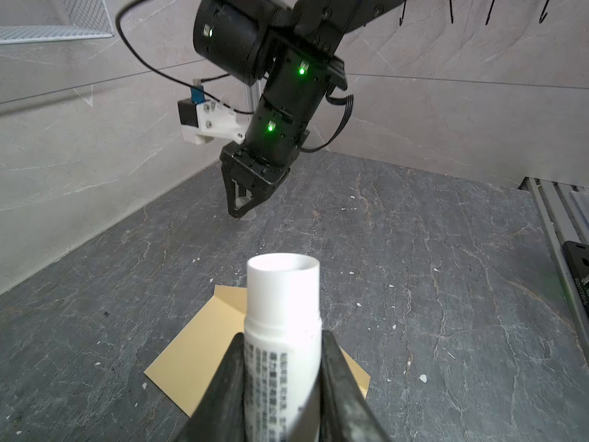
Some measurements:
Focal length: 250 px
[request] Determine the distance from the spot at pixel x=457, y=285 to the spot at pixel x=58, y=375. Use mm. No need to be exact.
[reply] Around 510 millimeters.
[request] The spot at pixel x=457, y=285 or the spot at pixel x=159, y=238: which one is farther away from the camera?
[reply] The spot at pixel x=159, y=238.
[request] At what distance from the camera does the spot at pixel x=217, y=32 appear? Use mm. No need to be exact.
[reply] Around 204 millimeters.
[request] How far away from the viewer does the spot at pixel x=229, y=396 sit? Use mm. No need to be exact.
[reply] Around 72 millimeters.
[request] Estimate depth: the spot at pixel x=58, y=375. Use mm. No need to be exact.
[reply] Around 276 millimeters.
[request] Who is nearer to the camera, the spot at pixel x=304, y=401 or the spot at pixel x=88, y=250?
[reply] The spot at pixel x=304, y=401.
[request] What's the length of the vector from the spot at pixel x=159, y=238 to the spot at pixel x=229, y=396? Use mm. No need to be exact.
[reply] Around 435 millimeters.
